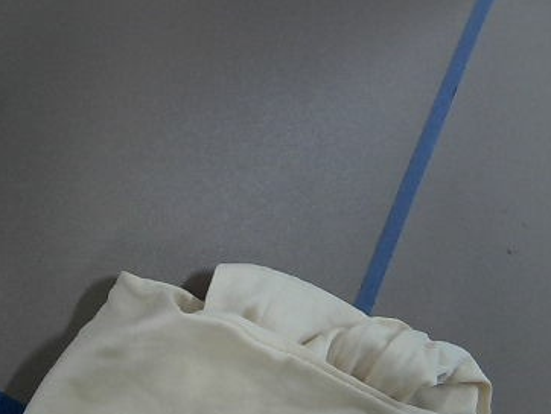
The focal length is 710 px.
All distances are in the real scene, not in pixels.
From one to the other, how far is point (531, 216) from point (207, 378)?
22.7cm

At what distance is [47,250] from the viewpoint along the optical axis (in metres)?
0.238

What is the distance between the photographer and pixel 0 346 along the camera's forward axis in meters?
0.223

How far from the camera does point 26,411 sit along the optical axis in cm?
21.5

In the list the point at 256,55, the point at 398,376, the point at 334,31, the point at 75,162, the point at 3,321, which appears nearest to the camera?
the point at 3,321

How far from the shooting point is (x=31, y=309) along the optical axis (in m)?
0.231

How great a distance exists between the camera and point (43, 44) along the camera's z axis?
25.0 cm

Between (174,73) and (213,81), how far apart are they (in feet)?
0.059

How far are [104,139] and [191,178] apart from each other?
1.49 inches

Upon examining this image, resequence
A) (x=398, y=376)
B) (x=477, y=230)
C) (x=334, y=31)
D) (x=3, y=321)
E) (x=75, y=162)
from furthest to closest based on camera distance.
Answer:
(x=477, y=230)
(x=334, y=31)
(x=398, y=376)
(x=75, y=162)
(x=3, y=321)

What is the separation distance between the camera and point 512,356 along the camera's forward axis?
365mm

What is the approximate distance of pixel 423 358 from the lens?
11.27 inches

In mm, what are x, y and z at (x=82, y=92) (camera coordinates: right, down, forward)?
(-70, -42, 256)

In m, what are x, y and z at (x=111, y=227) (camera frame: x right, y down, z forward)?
(-0.059, 0.007, 0.253)

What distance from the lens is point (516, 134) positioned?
1.301 ft

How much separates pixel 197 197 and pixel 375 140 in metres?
0.101

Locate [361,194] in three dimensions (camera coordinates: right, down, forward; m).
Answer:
(0.039, -0.006, 0.326)

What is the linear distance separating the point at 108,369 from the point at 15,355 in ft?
0.103

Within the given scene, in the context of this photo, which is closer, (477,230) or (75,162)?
(75,162)

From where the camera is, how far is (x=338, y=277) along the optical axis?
31.0 centimetres

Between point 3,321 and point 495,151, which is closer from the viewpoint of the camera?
point 3,321

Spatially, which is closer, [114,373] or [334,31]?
[114,373]
